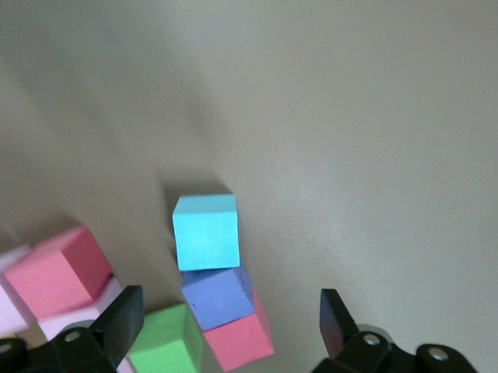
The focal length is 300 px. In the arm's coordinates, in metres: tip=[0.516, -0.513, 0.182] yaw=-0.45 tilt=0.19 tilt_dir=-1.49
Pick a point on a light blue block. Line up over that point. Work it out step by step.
Light blue block: at (205, 219)
Where the gripper would land: (227, 223)
Gap right in the image ≈ -0.021 m
Gap up in the image ≈ 0.004 m
Image right, in the arm's axes = (cos(yaw), sin(yaw)) = (cos(-0.45), sin(-0.45)) = (0.900, -0.435)
Image up, in the arm's axes = (-sin(yaw), cos(yaw)) = (0.435, 0.900)
Move = gap right × image right + gap up × image up = -0.021 × (0.900, -0.435) + 0.004 × (0.435, 0.900) = (-0.017, 0.013) m
New position = tip + move = (0.516, -0.513) + (-0.017, 0.013) = (0.499, -0.500) m
Distance to move = √((-0.017)² + 0.013²) = 0.021 m
Lined up already (within 0.02 m)? 0.021 ≥ 0.02, so no
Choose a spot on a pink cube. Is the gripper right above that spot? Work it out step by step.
Pink cube: at (16, 316)
Where the gripper would land: (227, 223)
Gap right in the image ≈ -0.209 m
Gap up in the image ≈ -0.087 m
Image right, in the arm's axes = (cos(yaw), sin(yaw)) = (cos(-0.45), sin(-0.45)) = (0.900, -0.435)
Image up, in the arm's axes = (-sin(yaw), cos(yaw)) = (0.435, 0.900)
Move = gap right × image right + gap up × image up = -0.209 × (0.900, -0.435) + (-0.087) × (0.435, 0.900) = (-0.226, 0.013) m
New position = tip + move = (0.516, -0.513) + (-0.226, 0.013) = (0.290, -0.500) m
Distance to move = √((-0.226)² + 0.013²) = 0.226 m
Lined up (within 0.02 m)? 0.226 ≥ 0.02, so no
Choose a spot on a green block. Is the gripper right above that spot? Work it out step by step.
Green block: at (168, 345)
Where the gripper would land: (227, 223)
Gap right in the image ≈ -0.069 m
Gap up in the image ≈ -0.140 m
Image right, in the arm's axes = (cos(yaw), sin(yaw)) = (cos(-0.45), sin(-0.45)) = (0.900, -0.435)
Image up, in the arm's axes = (-sin(yaw), cos(yaw)) = (0.435, 0.900)
Move = gap right × image right + gap up × image up = -0.069 × (0.900, -0.435) + (-0.140) × (0.435, 0.900) = (-0.123, -0.096) m
New position = tip + move = (0.516, -0.513) + (-0.123, -0.096) = (0.393, -0.609) m
Distance to move = √((-0.123)² + (-0.096)²) = 0.156 m
Lined up (within 0.02 m)? 0.156 ≥ 0.02, so no
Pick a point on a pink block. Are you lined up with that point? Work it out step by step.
Pink block: at (64, 273)
Where the gripper would land: (227, 223)
Gap right in the image ≈ -0.157 m
Gap up in the image ≈ -0.046 m
Image right, in the arm's axes = (cos(yaw), sin(yaw)) = (cos(-0.45), sin(-0.45)) = (0.900, -0.435)
Image up, in the arm's axes = (-sin(yaw), cos(yaw)) = (0.435, 0.900)
Move = gap right × image right + gap up × image up = -0.157 × (0.900, -0.435) + (-0.046) × (0.435, 0.900) = (-0.161, 0.027) m
New position = tip + move = (0.516, -0.513) + (-0.161, 0.027) = (0.355, -0.486) m
Distance to move = √((-0.161)² + 0.027²) = 0.163 m
Lined up (within 0.02 m)? 0.163 ≥ 0.02, so no
